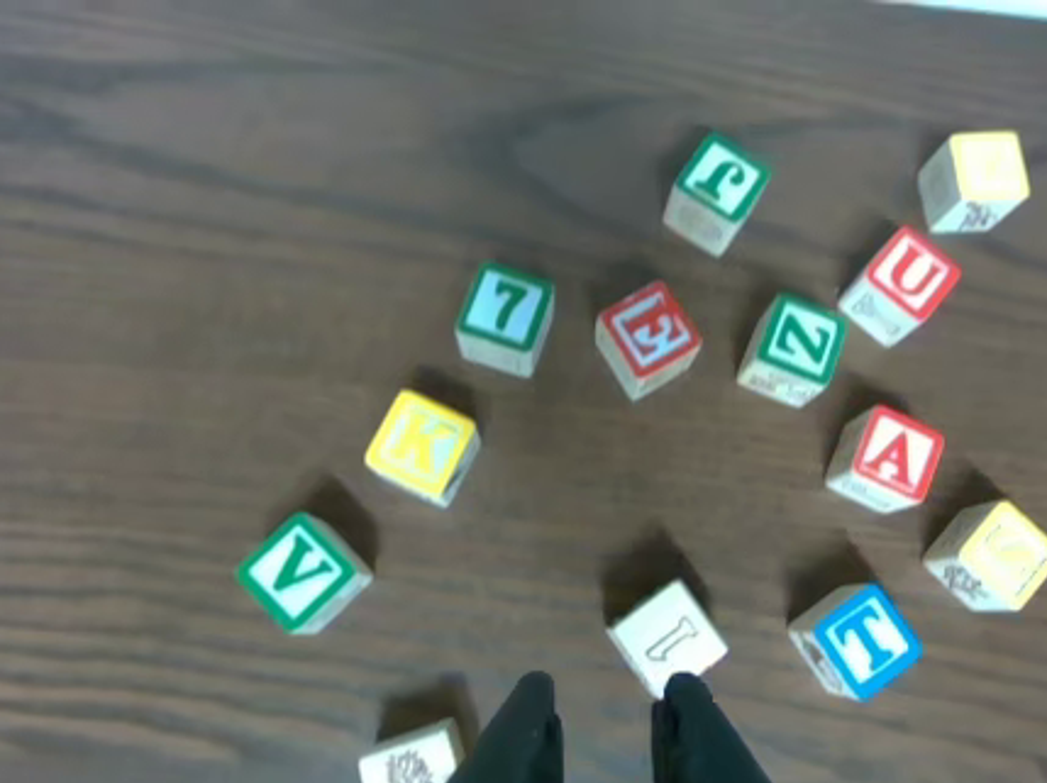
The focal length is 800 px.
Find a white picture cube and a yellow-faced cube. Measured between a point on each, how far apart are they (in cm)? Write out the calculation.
White picture cube: pixel (669, 642), depth: about 27.4 cm
Yellow-faced cube: pixel (425, 447), depth: about 28.1 cm
Offset across the image: about 10.9 cm
Depth offset = 28.1 - 27.4 = 0.7 cm
Total distance = sqrt(offset across the image^2 + depth offset^2) = sqrt(10.9^2 + 0.7^2) = 10.9 cm
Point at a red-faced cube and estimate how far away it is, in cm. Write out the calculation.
Position in the image: (906, 279)
Edge pixels: (865, 328), (936, 247)
Span in pixels = sqrt((936 - 865)^2 + (328 - 247)^2) = 108 px
True span: about 4.1 cm
Depth = focal length * true span / span in pixels = 800 * 4.1 / 108 = 30.4 cm
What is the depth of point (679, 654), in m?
0.273
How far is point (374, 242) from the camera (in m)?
0.329
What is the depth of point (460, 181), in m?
0.338
